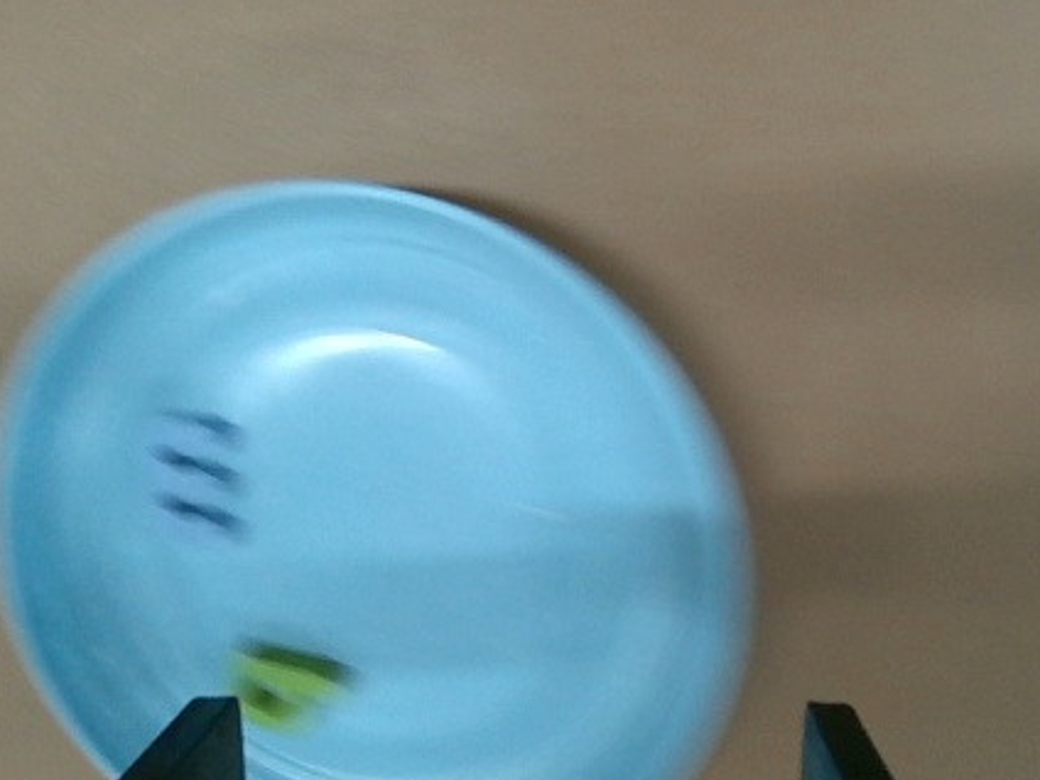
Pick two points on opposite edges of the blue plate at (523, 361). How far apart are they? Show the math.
Actual size ≈ 20.2 cm
Opposite edges: (46, 312), (692, 770)
Apparent size = √((692 - 46)² + (770 - 312)²) = 792 px
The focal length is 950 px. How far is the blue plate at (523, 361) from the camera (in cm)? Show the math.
Depth = focal length · actual size / apparent size = 950 · 20.2 / 792 = 24.2 cm
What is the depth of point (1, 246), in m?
0.265
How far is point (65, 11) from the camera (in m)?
0.248
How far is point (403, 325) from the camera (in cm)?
24.9
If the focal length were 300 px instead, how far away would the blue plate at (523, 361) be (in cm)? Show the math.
Depth = focal length · actual size / apparent size = 300 · 20.2 / 792 = 7.7 cm
